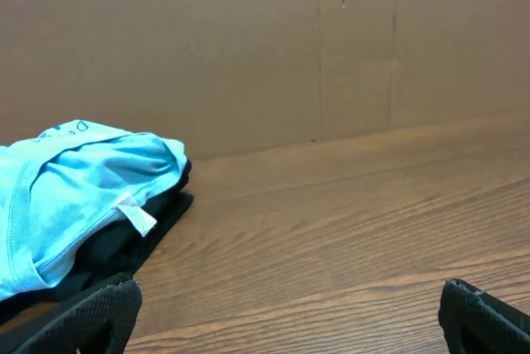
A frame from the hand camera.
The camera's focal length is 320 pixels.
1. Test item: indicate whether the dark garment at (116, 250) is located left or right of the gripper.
Left
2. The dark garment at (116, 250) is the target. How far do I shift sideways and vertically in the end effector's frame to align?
0.179 m to the left, 0.138 m down
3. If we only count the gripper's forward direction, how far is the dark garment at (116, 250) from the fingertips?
0.188 m
